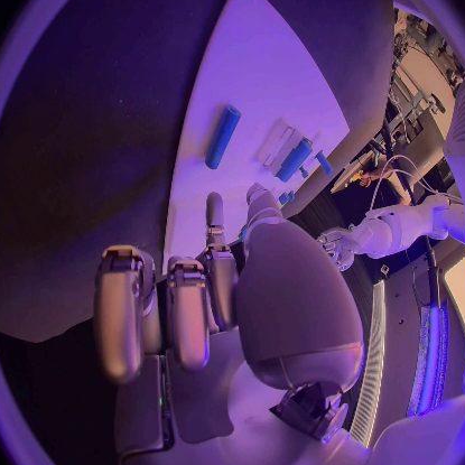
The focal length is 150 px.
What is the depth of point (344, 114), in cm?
21.0
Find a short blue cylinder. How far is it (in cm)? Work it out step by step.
Pixel: (230, 118)
Edge pixels: (208, 166), (234, 107)
Span in the image = √((234 - 208)² + (166 - 107)²) = 64 px
Physical span ≈ 4.7 cm
Distance from the camera = focal length × physical span / span in the image = 150 × 4.7 / 64 = 11.0 cm
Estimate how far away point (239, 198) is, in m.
0.25
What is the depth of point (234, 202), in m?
0.26
